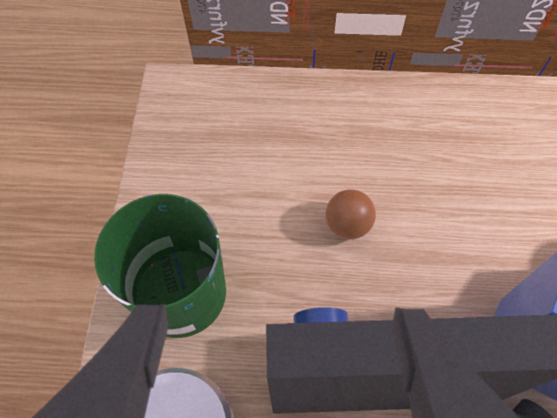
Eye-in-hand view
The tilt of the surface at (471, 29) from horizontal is 90°.
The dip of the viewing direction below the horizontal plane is 63°.
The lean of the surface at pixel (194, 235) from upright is 3°.
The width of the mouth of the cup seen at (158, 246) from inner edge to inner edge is 8 cm.
